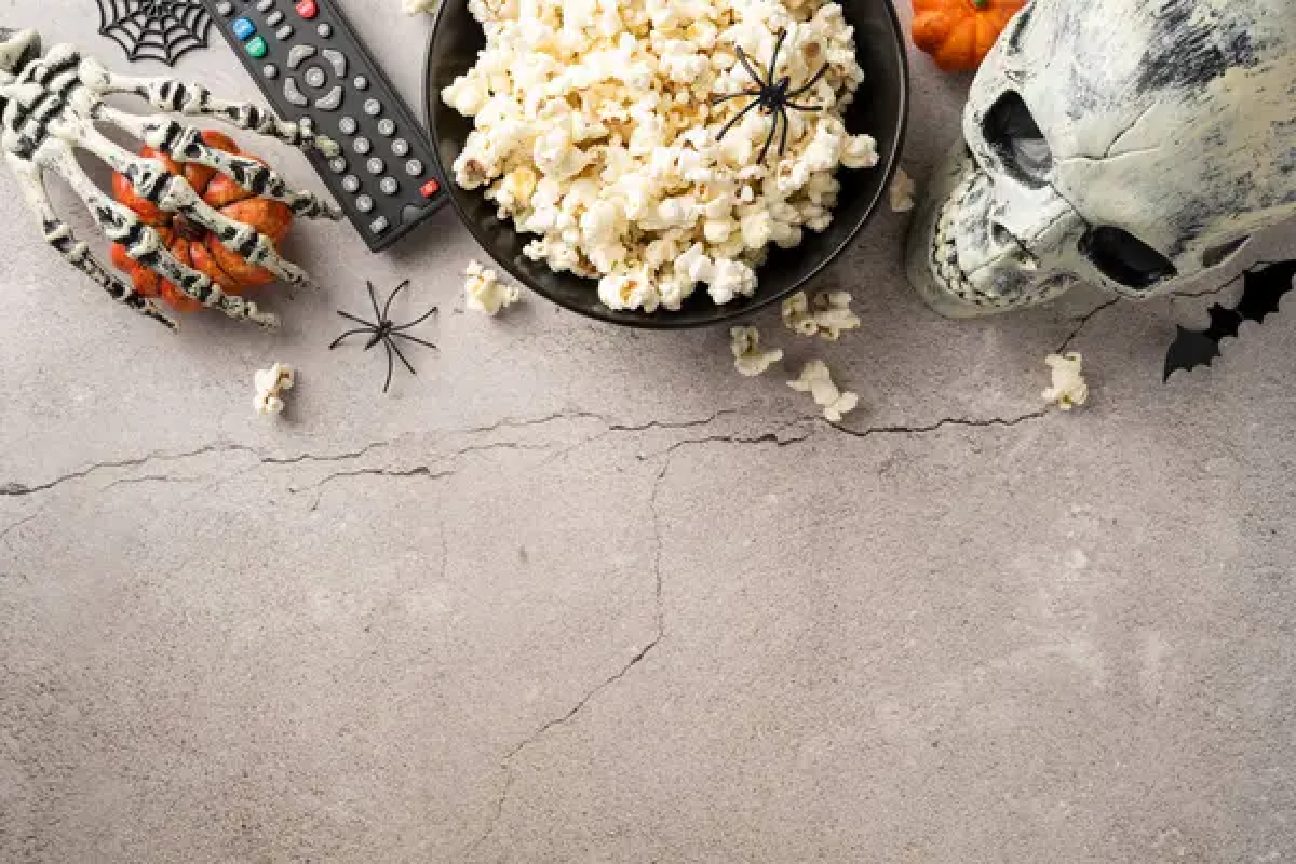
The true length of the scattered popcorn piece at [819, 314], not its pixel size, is 36 mm.
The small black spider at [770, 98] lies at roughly 739 mm from the camera.
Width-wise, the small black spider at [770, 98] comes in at 44 mm.
